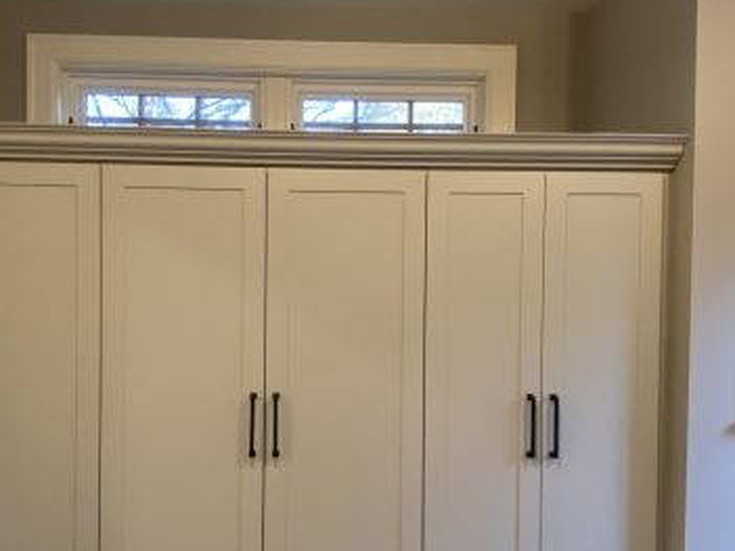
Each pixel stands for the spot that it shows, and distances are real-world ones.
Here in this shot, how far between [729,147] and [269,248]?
4.10 ft

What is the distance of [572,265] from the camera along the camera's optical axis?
6.62 ft

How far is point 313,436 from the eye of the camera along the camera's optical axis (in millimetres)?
1954

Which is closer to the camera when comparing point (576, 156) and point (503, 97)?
point (576, 156)

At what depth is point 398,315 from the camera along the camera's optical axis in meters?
1.98

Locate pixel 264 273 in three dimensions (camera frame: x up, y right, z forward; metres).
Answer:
(0.00, -0.29, 1.95)

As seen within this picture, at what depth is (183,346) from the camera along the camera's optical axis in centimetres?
193

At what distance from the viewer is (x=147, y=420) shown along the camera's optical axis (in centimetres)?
191

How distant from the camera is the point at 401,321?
1982 mm

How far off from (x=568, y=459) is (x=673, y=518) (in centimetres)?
32

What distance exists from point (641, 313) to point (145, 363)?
1.38 m

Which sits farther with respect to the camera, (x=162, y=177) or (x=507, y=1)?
(x=507, y=1)

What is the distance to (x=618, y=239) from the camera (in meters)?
2.03

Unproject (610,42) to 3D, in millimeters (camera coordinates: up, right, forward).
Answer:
(774, 811, 2499)

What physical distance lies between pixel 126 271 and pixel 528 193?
112cm

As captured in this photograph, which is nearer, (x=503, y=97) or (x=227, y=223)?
(x=227, y=223)

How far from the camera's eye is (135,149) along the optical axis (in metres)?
1.91

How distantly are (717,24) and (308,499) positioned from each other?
1.67 m

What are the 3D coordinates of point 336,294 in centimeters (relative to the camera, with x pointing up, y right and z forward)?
(-6, -9, 197)

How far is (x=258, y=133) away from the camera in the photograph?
1.90 meters

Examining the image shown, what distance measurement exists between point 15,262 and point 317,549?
3.73ft
